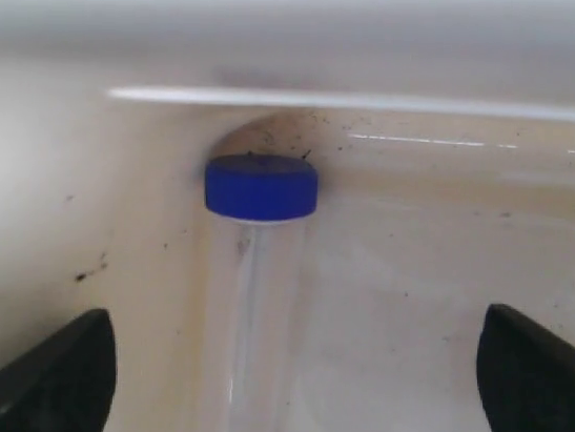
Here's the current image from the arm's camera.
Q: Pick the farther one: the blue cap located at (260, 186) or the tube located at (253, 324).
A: The tube
